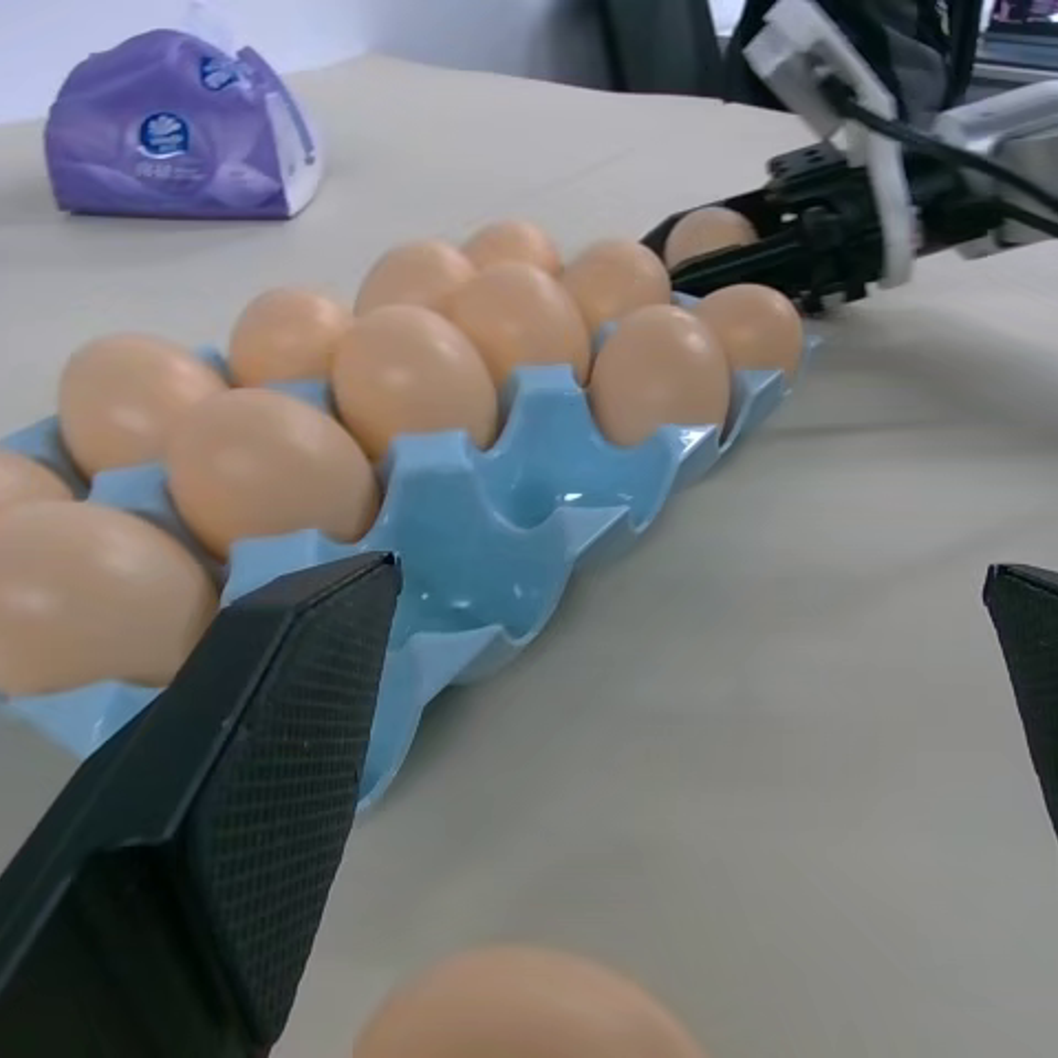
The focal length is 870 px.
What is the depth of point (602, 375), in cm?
25.6
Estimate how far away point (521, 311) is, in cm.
24.8
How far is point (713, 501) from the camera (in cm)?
26.7
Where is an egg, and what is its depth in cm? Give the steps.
Location: (261, 463)
Edges: (169, 480), (364, 457)
Apparent span = sqrt((364 - 169)^2 + (480 - 457)^2) = 196 px
True span: about 4.1 cm
Depth = focal length * true span / apparent span = 870 * 4.1 / 196 = 18.2 cm
